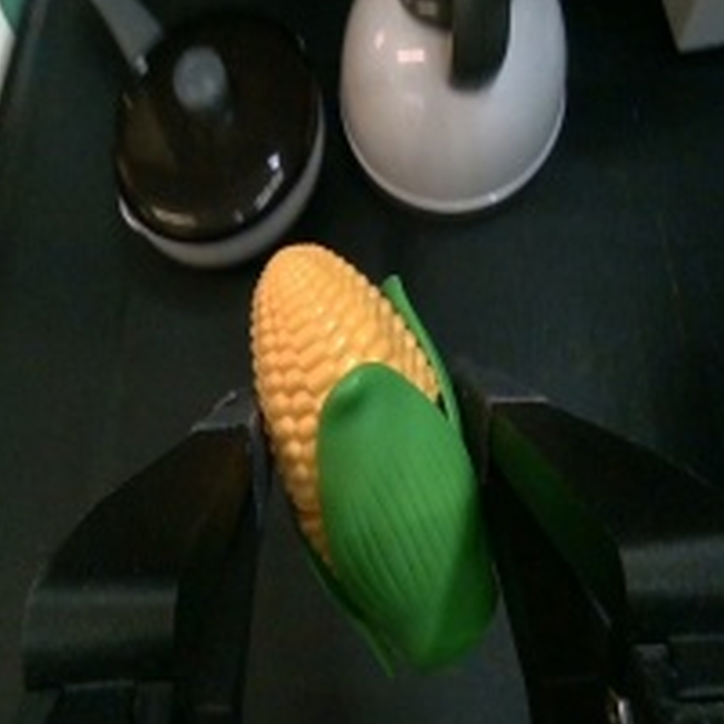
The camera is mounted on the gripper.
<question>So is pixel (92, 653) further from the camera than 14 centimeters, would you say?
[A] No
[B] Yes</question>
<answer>A</answer>
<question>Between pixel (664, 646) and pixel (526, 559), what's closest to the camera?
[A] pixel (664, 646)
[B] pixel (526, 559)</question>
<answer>A</answer>
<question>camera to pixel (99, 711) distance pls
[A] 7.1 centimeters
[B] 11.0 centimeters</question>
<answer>A</answer>
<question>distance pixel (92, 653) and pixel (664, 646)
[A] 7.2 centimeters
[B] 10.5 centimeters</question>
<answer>A</answer>
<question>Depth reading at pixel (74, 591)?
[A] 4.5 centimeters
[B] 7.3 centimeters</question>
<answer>B</answer>
